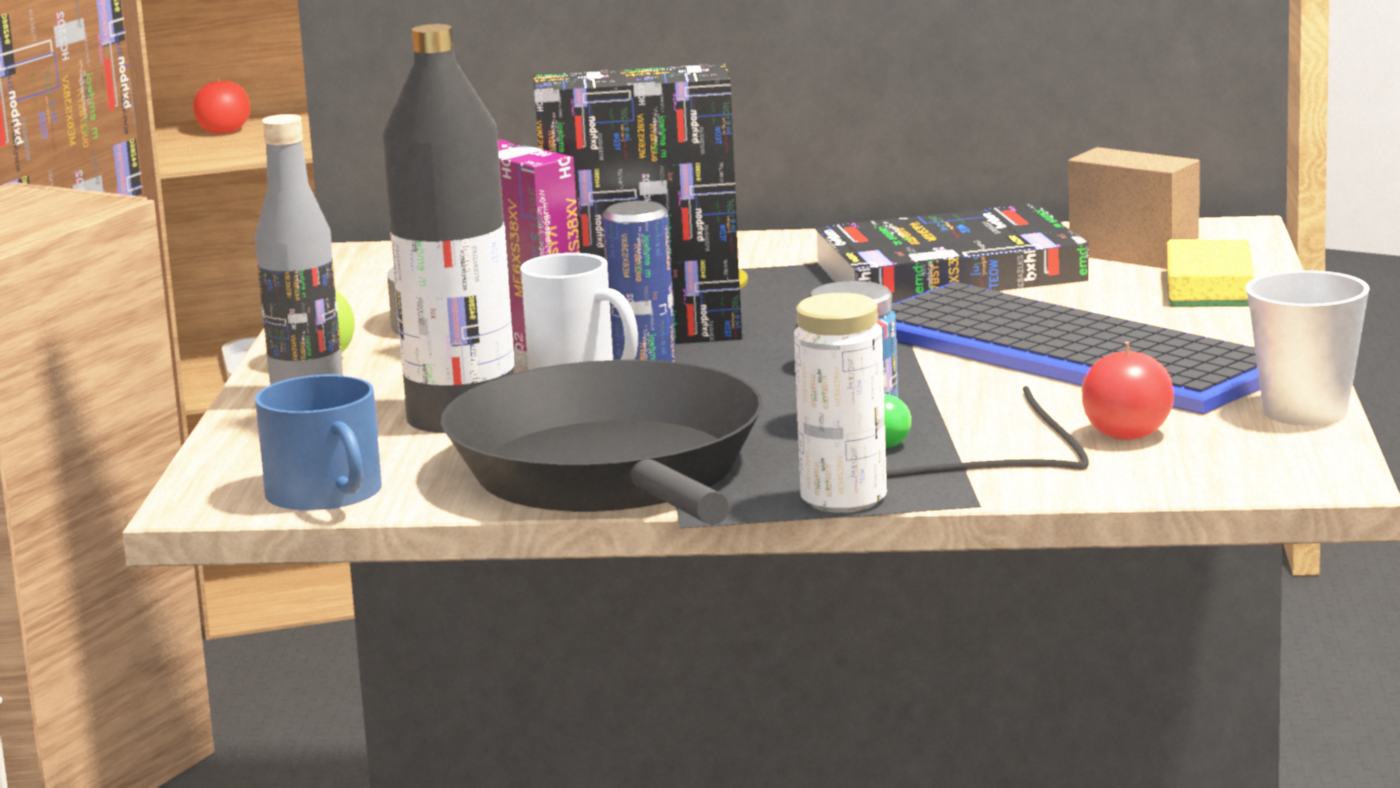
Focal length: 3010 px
Please tell me the depth of the keyboard at x=1071, y=342 as seen from the camera. -> Roughly 2.43 metres from the viewpoint.
Need depth of the pan at x=606, y=430 from the camera. -> 2.32 metres or so.
what depth is the point at x=107, y=559 at -> 3.28 metres, roughly.
I'd like the distance from the camera to the box at x=1133, y=204. -> About 2.67 metres.
